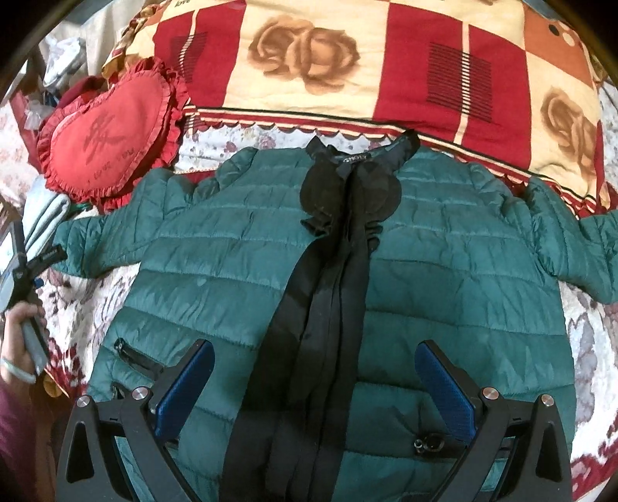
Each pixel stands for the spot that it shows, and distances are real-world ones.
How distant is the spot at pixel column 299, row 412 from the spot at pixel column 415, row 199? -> roughly 9.2 inches
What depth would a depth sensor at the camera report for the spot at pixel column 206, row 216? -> roughly 9.9 inches
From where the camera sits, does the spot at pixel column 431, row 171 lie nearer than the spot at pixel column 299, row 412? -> no
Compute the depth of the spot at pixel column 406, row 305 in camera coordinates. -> roughly 6.1 inches
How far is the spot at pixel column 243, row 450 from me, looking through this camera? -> roughly 4.3 inches
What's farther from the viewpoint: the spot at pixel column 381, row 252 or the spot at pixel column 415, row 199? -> the spot at pixel column 415, row 199
